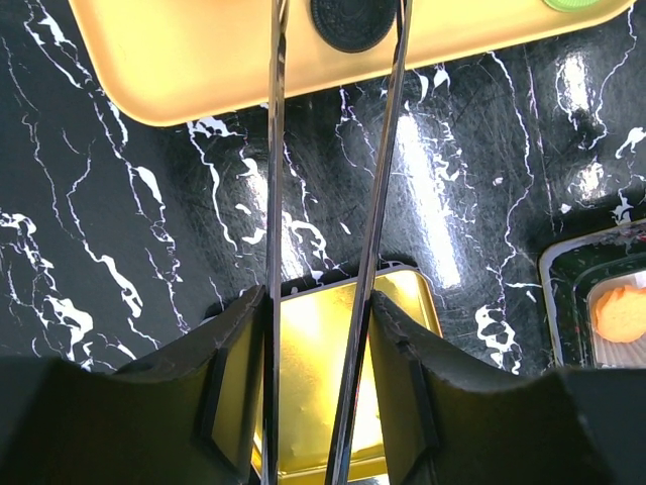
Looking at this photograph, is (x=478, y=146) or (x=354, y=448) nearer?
(x=478, y=146)

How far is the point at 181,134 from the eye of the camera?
0.249 metres

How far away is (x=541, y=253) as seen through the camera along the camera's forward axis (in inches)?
10.44

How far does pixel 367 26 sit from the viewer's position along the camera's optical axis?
0.214 meters

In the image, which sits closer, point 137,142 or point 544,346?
point 137,142

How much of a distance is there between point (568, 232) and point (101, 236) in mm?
320

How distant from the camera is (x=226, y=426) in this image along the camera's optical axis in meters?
0.085

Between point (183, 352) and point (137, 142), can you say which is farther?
point (137, 142)

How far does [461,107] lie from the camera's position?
23.6 cm

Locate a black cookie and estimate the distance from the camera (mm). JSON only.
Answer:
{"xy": [351, 20], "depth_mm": 214}

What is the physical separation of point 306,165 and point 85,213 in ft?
0.518

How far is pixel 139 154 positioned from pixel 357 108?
0.143m

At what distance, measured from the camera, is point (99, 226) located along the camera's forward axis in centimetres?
27.3

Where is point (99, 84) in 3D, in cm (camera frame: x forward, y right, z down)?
(24.0, -13.9, -10.0)

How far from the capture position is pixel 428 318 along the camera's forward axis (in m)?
0.284

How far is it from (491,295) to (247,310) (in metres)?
0.216

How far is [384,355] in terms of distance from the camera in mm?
118

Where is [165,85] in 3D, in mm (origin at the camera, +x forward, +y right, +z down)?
(236, -96, -97)
